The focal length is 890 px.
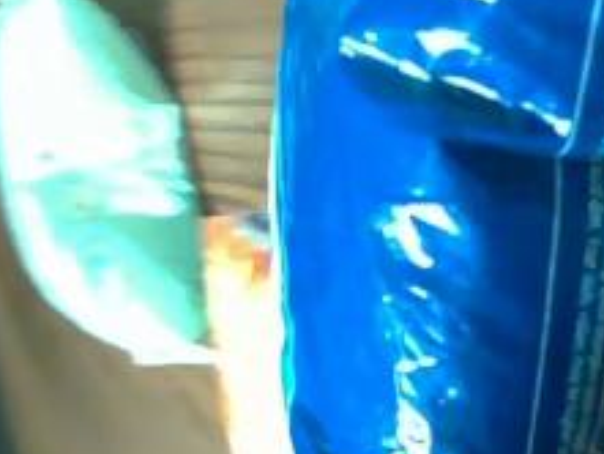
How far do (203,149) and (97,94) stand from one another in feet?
0.101

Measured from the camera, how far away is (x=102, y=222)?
26.0 centimetres

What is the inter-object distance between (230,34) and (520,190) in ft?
0.558

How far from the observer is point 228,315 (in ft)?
0.644

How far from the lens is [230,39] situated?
222mm

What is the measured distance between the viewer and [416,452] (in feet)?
0.214

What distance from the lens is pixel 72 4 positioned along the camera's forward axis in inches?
9.33

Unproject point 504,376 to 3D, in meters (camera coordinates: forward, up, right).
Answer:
(0.062, -0.011, 0.015)

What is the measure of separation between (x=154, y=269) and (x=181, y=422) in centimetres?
9.8

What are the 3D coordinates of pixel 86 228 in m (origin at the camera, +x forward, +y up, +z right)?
(0.260, -0.001, -0.059)

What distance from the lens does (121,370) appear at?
1.243ft

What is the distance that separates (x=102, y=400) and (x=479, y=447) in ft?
1.228

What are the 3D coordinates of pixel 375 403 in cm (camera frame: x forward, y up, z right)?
(6.8, -1.4, 0.6)

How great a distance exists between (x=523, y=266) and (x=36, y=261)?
8.95 inches

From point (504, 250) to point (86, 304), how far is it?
22.0cm

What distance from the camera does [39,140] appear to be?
0.838 feet

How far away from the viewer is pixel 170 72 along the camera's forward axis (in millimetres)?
256

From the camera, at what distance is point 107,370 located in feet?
1.295
